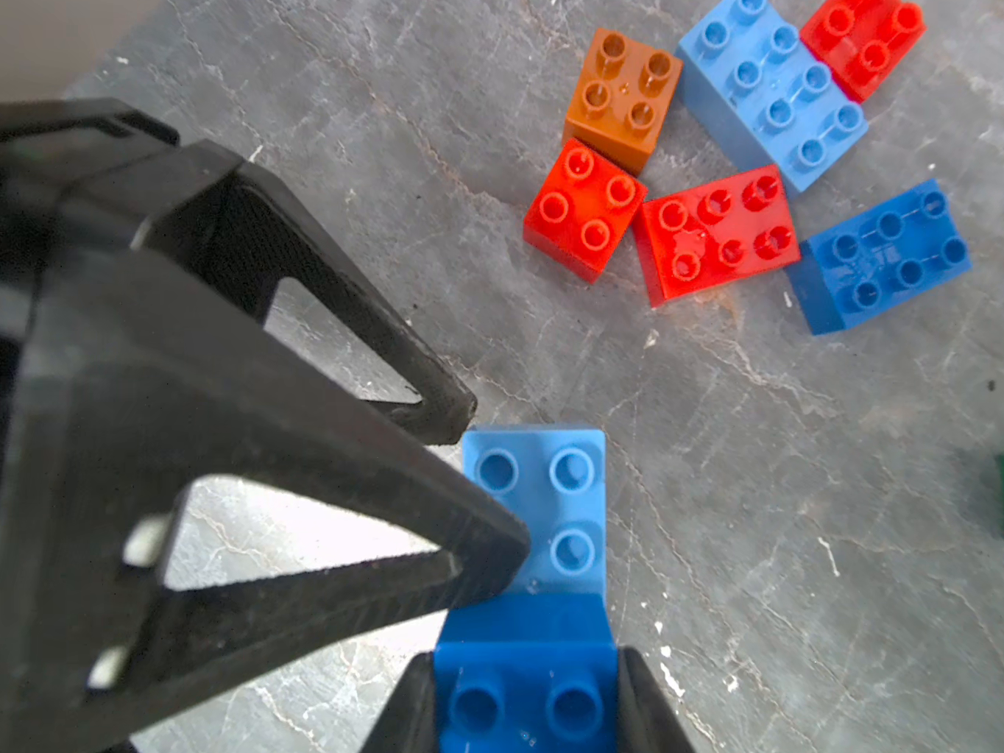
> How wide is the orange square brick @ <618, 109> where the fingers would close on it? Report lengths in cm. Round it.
about 3 cm
